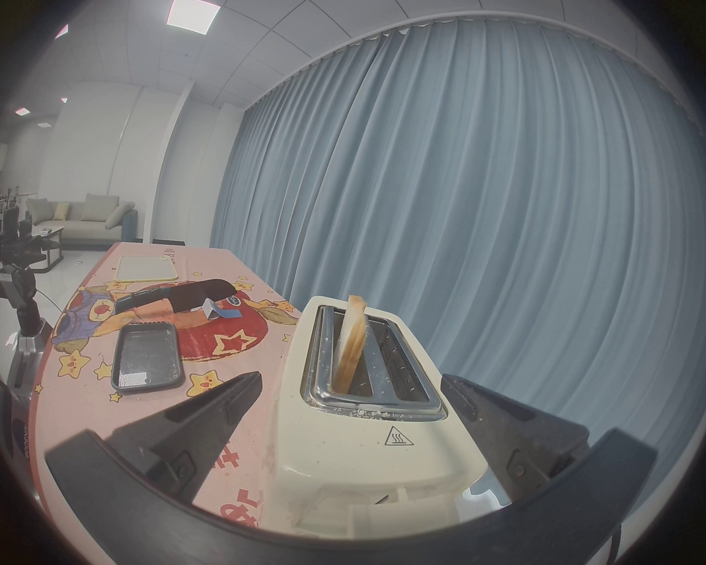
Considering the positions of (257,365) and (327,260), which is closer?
(257,365)

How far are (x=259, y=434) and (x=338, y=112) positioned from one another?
1602mm

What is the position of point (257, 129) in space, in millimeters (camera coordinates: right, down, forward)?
(-1278, -2040, 1959)

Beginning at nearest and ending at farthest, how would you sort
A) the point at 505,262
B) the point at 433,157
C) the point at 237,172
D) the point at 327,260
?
the point at 505,262 → the point at 433,157 → the point at 327,260 → the point at 237,172

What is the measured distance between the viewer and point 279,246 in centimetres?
142.6

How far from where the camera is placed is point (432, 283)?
724 millimetres

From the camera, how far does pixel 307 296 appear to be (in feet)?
3.944

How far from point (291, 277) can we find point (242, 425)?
46.18 inches

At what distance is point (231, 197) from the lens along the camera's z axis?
2326 millimetres

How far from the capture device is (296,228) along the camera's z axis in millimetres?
1276

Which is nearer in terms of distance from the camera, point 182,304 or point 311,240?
point 182,304

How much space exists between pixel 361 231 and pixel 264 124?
2.264m

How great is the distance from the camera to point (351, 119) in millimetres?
938

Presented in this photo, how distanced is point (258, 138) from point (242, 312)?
255.2 centimetres

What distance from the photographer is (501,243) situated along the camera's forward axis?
0.583 meters

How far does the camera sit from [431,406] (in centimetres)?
10.6

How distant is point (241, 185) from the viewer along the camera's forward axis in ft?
6.842

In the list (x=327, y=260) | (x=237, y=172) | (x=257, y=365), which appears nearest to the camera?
(x=257, y=365)

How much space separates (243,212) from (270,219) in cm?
76.2

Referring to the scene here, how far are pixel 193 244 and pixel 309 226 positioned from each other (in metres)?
3.163

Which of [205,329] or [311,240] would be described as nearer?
[205,329]

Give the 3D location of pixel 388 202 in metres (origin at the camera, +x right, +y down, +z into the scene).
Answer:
(0.161, -0.368, 0.829)

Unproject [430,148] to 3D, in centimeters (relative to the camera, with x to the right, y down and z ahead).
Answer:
(33.2, -57.4, 68.0)
